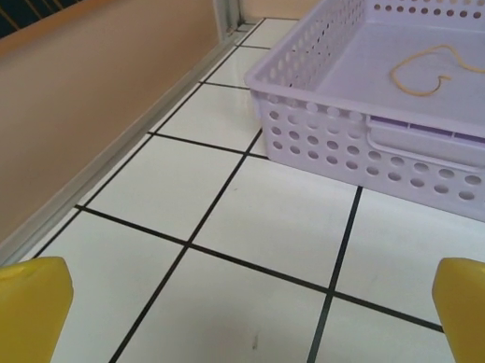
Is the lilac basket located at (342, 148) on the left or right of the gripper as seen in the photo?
right

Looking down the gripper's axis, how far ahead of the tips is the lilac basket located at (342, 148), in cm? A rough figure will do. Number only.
16

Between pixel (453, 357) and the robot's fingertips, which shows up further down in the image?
pixel (453, 357)

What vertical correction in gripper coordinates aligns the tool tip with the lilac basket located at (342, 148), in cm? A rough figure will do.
down by 5

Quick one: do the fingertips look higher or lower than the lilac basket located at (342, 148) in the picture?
lower

